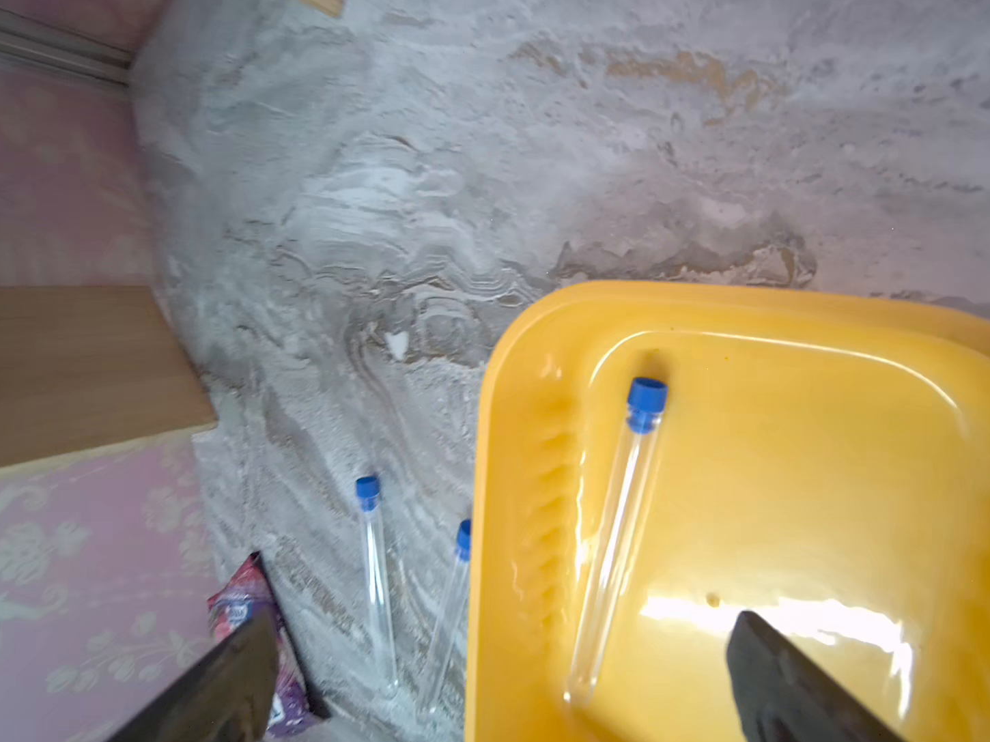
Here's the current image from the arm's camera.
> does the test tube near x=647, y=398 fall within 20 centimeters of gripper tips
yes
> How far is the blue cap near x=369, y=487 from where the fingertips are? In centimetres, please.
24.5 centimeters
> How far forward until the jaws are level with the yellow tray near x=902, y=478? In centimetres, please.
6.0 centimeters
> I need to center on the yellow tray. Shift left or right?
right
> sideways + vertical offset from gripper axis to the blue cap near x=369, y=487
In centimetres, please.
left by 9.1 centimeters; down by 11.9 centimeters
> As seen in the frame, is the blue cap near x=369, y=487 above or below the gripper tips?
above
